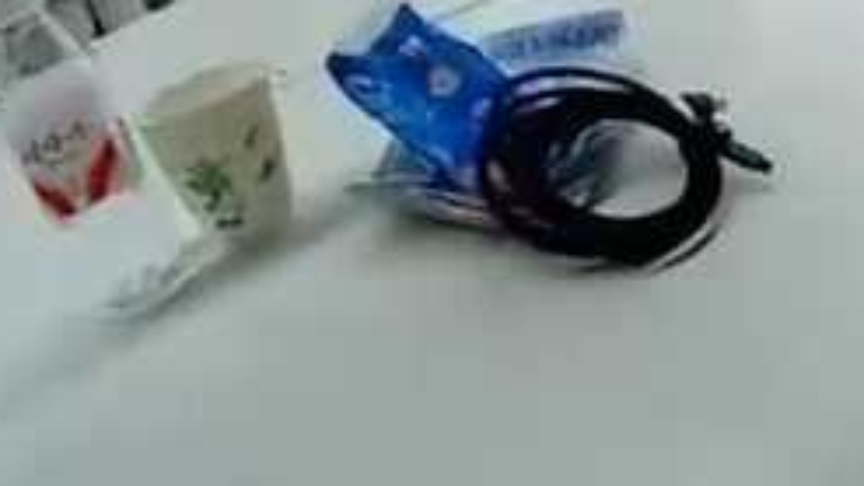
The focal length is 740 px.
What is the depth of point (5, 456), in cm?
28.5
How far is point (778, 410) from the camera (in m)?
0.218
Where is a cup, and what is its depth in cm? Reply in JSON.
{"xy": [211, 124], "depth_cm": 33.0}
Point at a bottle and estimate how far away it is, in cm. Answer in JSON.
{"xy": [57, 120], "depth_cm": 28.8}
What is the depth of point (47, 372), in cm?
33.0
